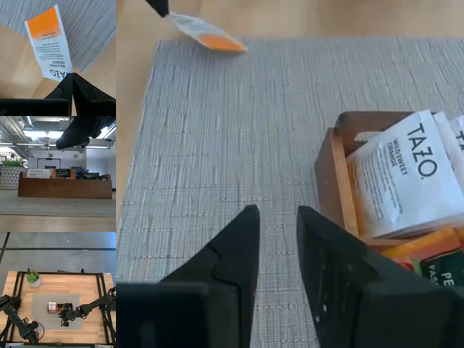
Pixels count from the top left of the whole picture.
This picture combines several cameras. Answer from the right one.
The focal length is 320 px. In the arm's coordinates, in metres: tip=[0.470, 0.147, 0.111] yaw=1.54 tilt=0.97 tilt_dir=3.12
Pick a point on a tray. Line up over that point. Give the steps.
Tray: pixel (341, 184)
Where the gripper would land: (269, 303)
Error right in the image: about 0.044 m
Error up in the image: about 0.057 m
Image right, in the arm's axes = (cos(yaw), sin(yaw)) = (cos(1.54), sin(1.54)) = (0.031, 1.000)
Image up, in the arm's axes = (-sin(yaw), cos(yaw)) = (-1.000, 0.031)
Move = error right * image right + error up * image up = 0.044 * (0.031, 1.000) + 0.057 * (-1.000, 0.031) = (-0.056, 0.046) m
Goal = tip + move = (0.470, 0.147) + (-0.056, 0.046) = (0.414, 0.193) m
Length of the move = sqrt((-0.056)^2 + 0.046^2) = 0.072 m
Already lined up (within 0.02 m)? 0.072 >= 0.02, so no
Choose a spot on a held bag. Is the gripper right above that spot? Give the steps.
Held bag: pixel (203, 34)
Where the gripper would land: (269, 303)
Error right in the image: about -0.059 m
Error up in the image: about 0.249 m
Image right, in the arm's axes = (cos(yaw), sin(yaw)) = (cos(1.54), sin(1.54)) = (0.031, 1.000)
Image up, in the arm's axes = (-sin(yaw), cos(yaw)) = (-1.000, 0.031)
Move = error right * image right + error up * image up = -0.059 * (0.031, 1.000) + 0.249 * (-1.000, 0.031) = (-0.251, -0.051) m
Goal = tip + move = (0.470, 0.147) + (-0.251, -0.051) = (0.219, 0.096) m
Length of the move = sqrt((-0.251)^2 + (-0.051)^2) = 0.256 m
Lined up (within 0.02 m)? 0.256 >= 0.02, so no
